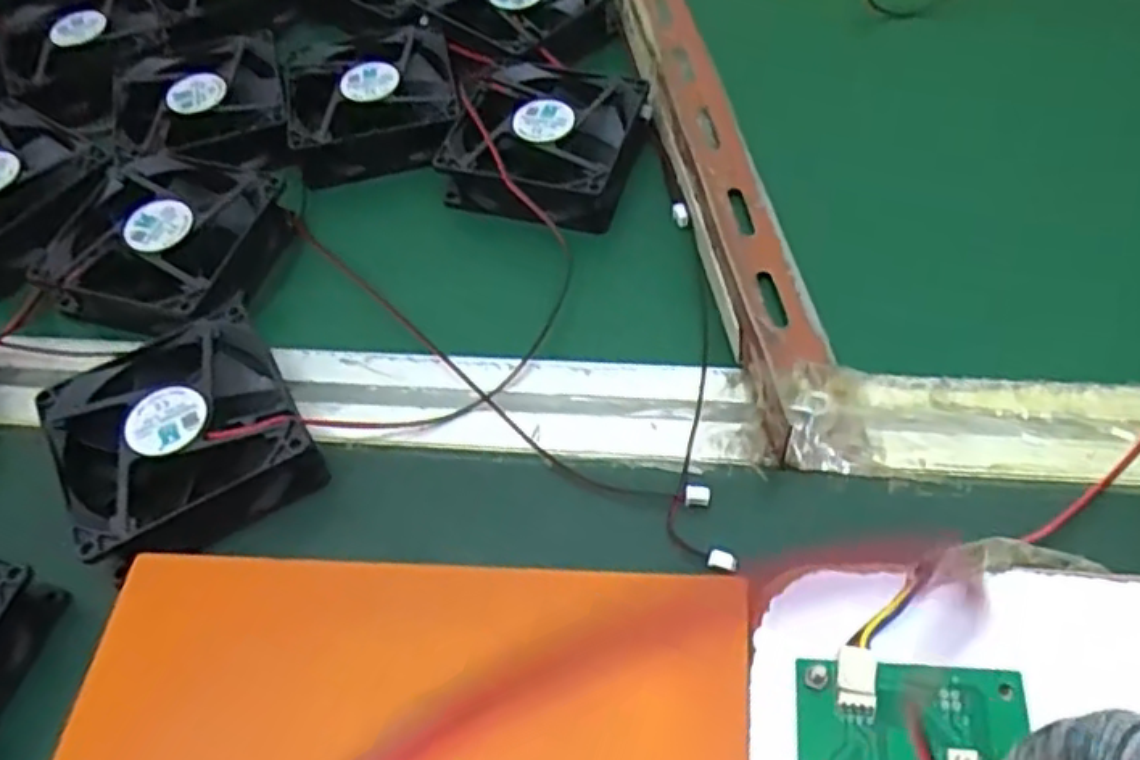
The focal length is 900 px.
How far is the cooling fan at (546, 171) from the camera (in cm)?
41.7
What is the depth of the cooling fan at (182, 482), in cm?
33.0
